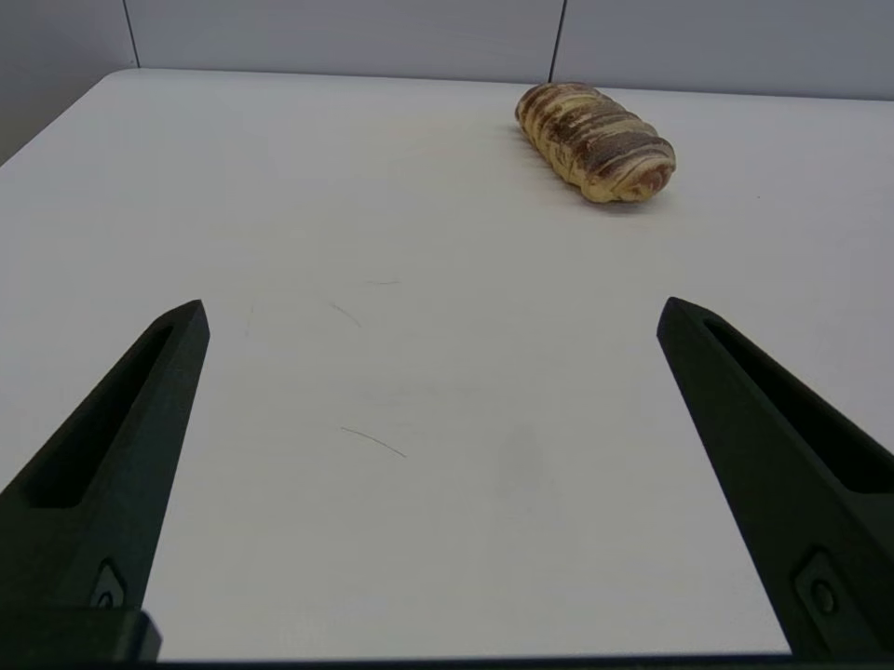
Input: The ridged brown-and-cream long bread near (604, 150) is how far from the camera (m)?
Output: About 0.392 m from the camera.
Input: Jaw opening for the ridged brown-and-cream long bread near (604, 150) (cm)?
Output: Just about 6.8 cm.
